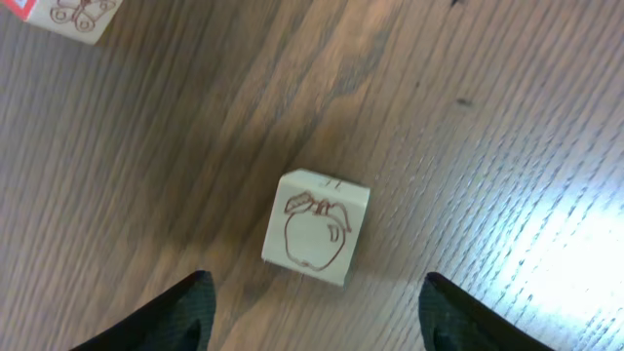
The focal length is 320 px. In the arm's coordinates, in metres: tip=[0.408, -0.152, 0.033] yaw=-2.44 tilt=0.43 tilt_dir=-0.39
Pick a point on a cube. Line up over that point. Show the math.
Cube: pixel (319, 205)
Going straight down, the gripper lands at: (318, 274)
Offset right in the image ≈ 0.000 m
Offset up in the image ≈ 0.023 m
Image right, in the arm's axes = (cos(yaw), sin(yaw)) = (cos(-2.44), sin(-2.44)) = (-0.764, -0.645)
Image up, in the arm's axes = (-sin(yaw), cos(yaw)) = (0.645, -0.764)
Move = offset right × image right + offset up × image up = 0.000 × (-0.764, -0.645) + 0.023 × (0.645, -0.764) = (0.015, -0.018) m
New position = tip + move = (0.408, -0.152) + (0.015, -0.018) = (0.423, -0.170) m
Length of the move = √(0.015² + (-0.018)²) = 0.023 m
Lined up before moving (within 0.02 m)? 0.023 ≥ 0.02, so no
